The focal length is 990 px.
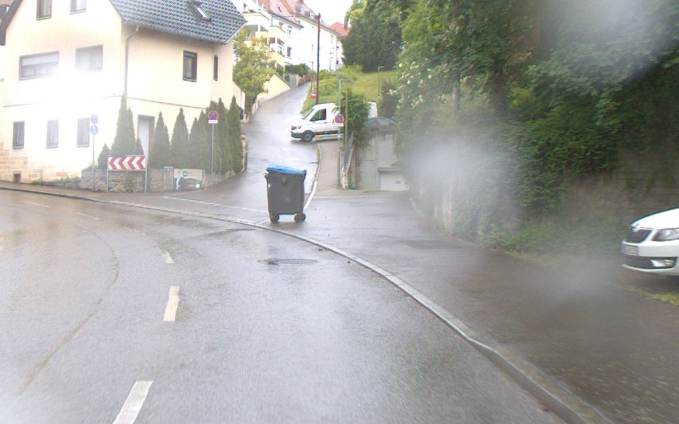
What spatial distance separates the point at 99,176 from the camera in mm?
43063

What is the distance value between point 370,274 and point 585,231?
17.6 ft

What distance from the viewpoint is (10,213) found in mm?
29286

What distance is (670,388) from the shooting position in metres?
6.88

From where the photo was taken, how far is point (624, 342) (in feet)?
29.0

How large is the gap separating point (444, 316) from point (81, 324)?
382 centimetres

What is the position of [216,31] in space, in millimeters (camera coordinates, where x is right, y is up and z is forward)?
(-6085, 8538, 48844)

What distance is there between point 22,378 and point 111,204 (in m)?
29.1

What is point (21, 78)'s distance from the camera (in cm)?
4803

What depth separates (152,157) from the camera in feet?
137

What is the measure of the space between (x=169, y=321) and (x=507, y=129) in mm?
10441

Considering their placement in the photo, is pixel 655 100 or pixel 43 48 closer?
pixel 655 100

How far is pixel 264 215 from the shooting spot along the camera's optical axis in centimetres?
2942

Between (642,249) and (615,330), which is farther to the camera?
(642,249)

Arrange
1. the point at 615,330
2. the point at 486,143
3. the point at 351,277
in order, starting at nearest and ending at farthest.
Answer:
the point at 615,330 < the point at 351,277 < the point at 486,143

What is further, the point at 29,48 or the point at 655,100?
the point at 29,48

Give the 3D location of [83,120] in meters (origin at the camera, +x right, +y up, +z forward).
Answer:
(-11.79, 4.02, 45.21)

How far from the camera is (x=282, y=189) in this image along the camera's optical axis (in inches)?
1016

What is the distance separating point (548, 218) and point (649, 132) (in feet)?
7.71

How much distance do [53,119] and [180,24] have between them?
7.39 m

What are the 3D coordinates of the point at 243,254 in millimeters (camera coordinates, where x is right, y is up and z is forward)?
(-1724, -720, 17835)

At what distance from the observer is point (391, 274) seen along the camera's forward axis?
580 inches

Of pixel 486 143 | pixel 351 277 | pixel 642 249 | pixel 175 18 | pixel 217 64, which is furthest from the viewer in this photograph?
pixel 217 64
